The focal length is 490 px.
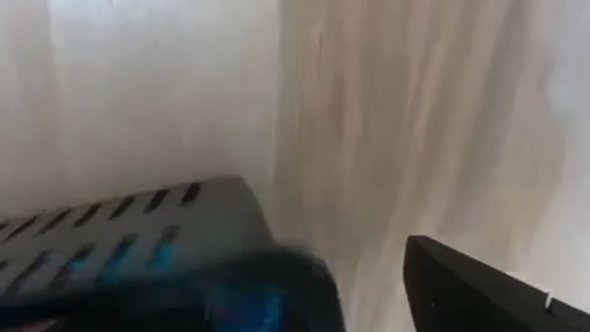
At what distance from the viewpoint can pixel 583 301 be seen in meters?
0.13

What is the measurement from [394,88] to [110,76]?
0.06 metres

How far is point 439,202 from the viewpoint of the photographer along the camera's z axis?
11.7 cm

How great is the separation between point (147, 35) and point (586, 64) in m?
0.09

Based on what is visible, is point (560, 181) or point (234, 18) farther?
point (560, 181)

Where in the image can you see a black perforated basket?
[85, 276]

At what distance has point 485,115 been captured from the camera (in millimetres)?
109

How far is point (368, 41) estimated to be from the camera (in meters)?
0.10

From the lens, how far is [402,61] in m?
0.10

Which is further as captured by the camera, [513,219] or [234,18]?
[513,219]

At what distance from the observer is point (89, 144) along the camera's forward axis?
104 millimetres

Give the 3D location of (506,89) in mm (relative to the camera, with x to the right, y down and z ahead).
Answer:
(45, -16, 107)

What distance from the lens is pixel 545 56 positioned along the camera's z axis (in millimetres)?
104

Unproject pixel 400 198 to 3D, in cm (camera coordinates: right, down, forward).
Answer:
(2.5, 0.8, 11.6)

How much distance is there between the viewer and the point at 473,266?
0.09 metres

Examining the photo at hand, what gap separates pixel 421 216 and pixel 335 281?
0.03 meters

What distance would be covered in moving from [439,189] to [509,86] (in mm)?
27
